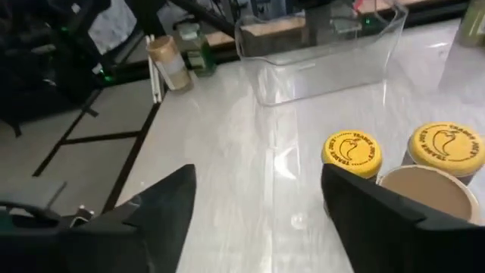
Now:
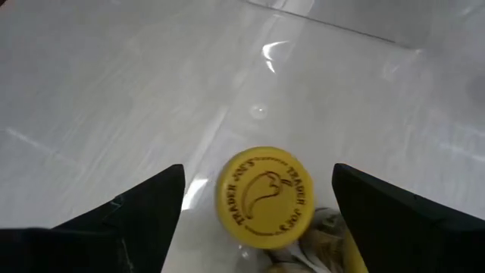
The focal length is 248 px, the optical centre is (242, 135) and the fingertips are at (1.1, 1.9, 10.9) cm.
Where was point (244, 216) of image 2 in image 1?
[347, 160]
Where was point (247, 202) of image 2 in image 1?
[344, 154]
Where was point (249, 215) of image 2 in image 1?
[349, 158]
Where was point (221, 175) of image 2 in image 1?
[323, 150]
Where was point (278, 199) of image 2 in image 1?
[358, 147]
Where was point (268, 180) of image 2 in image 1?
[347, 142]
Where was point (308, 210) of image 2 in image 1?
[376, 144]
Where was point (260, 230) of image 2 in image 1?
[360, 162]
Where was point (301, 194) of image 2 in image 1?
[368, 140]
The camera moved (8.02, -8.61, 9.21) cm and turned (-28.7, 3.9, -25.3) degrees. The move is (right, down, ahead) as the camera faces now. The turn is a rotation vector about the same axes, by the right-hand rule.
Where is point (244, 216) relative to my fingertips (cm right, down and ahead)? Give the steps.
In image 1: (347, 160)
Lens distortion: small
Without the rotation = (347, 160) rotated by (28.7, -3.9, 25.3) degrees = (338, 77)
Disparity in y = 77 - 216 = -139 px
Pixels from centre = 77 - 135 = -58 px
Depth = (focal length * move down - pixels from centre * move ahead) / disparity = (248 * (-8.61) - (-58) * 9.21) / (-139) = (-2135.28 - (-534.18)) / (-139) = -1601.1 / (-139) = 11.5 cm
Right of the camera = (x - centre x) * depth / focal length = (244 - 242) * 11.5 / 248 = 0.1 cm
Down from the camera = (y - centre y) * depth / focal length = (216 - 135) * 11.5 / 248 = 3.8 cm
From the fingertips = (right, down, depth) - fingertips = (0.1, 3.8, 11.5) - (1.1, 1.9, 10.9) = (-1.0, 1.9, 0.6) cm
Between the fingers? no
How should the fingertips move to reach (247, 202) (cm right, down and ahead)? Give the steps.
In image 1: (344, 154)
Lens distortion: small
Without the rotation = (344, 154) rotated by (28.7, -3.9, 25.3) degrees = (339, 70)
Disparity in y = 70 - 202 = -132 px
Pixels from centre = 70 - 135 = -65 px
Depth = (focal length * move down - pixels from centre * move ahead) / disparity = (248 * (-8.61) - (-65) * 9.21) / (-132) = (-2135.28 - (-598.65)) / (-132) = -1536.63 / (-132) = 11.6 cm
Right of the camera = (x - centre x) * depth / focal length = (247 - 242) * 11.6 / 248 = 0.2 cm
Down from the camera = (y - centre y) * depth / focal length = (202 - 135) * 11.6 / 248 = 3.1 cm
From the fingertips = (right, down, depth) - fingertips = (0.2, 3.1, 11.6) - (1.1, 1.9, 10.9) = (-0.9, 1.2, 0.7) cm
Between the fingers? maybe
